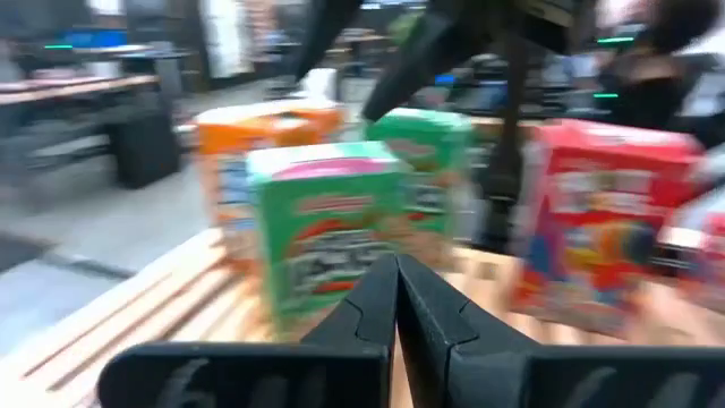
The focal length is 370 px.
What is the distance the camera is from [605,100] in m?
1.40

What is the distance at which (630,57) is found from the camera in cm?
128.2

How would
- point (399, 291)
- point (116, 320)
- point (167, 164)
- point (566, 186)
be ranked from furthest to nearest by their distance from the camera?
point (167, 164), point (116, 320), point (566, 186), point (399, 291)

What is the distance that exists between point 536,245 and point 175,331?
24.0 cm

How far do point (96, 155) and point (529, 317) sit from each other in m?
4.15

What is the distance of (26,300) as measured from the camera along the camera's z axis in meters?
1.75

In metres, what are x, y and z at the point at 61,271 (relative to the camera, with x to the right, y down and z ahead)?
(-1.642, 0.348, 1.965)

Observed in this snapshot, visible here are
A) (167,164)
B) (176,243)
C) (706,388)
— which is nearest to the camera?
(706,388)

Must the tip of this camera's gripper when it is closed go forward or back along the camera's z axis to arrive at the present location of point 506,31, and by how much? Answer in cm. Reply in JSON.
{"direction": "forward", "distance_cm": 6.9}

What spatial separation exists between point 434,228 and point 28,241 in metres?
2.92

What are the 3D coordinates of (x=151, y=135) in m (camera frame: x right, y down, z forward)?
(-1.777, -0.596, 3.028)

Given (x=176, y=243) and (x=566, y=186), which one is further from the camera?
(x=176, y=243)

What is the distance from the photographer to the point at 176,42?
4.00 m

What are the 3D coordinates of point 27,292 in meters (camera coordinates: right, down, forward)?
(-1.677, 0.427, 1.806)

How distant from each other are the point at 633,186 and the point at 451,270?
0.14 metres

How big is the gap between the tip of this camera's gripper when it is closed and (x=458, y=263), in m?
0.21

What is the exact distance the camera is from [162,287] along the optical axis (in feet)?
0.93

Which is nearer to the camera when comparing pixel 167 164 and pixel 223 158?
pixel 223 158

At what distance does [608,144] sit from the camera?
195 millimetres

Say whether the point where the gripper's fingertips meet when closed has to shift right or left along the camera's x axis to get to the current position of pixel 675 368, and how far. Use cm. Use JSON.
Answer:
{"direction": "right", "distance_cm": 2.0}

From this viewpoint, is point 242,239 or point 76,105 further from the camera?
point 76,105

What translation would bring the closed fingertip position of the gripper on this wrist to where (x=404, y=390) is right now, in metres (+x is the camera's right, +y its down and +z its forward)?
(0.012, 0.081, 0.089)

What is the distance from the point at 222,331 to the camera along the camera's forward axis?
24.3 cm

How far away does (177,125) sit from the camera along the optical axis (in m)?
3.27

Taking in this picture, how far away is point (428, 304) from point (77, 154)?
4180 mm

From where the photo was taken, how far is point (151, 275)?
11.73 inches

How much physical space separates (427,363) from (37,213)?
11.312ft
